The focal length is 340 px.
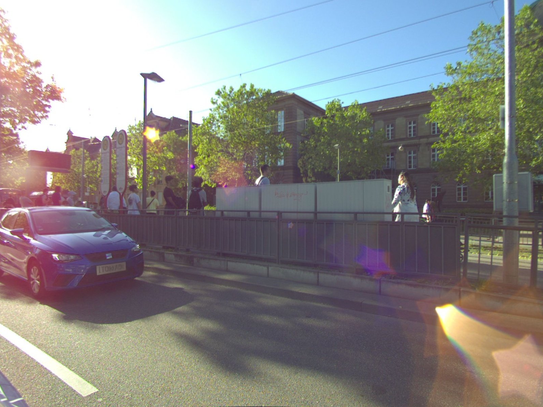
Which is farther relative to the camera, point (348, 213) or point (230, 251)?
point (230, 251)

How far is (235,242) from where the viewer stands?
670 centimetres

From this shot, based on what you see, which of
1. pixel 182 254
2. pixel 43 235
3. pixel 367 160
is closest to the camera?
pixel 43 235

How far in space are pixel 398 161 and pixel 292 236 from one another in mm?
48822

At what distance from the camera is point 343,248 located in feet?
17.7

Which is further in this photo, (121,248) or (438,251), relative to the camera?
(121,248)

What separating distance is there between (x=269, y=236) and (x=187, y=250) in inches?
97.2

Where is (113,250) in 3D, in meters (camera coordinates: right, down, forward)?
(-2.86, 0.83, 6.02)

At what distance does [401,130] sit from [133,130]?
3834 centimetres

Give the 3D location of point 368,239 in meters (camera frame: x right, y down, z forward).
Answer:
(1.45, 0.52, 5.15)

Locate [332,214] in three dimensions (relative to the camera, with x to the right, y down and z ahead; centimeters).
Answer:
(99, 18, 562)

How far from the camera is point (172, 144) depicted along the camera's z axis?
167 feet

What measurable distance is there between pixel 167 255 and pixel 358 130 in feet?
84.0

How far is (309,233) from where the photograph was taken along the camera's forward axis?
18.9ft

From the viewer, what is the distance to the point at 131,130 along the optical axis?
2794 cm

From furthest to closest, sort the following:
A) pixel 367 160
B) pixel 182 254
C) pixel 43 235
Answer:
pixel 367 160
pixel 182 254
pixel 43 235

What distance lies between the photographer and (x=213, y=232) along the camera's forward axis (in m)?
7.02

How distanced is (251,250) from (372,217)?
2.33 metres

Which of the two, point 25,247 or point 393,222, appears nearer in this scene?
point 393,222

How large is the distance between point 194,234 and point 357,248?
3.68 meters

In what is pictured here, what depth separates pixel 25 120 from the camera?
19.4m

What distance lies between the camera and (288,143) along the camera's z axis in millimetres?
45030

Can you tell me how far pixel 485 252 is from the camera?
14.3ft
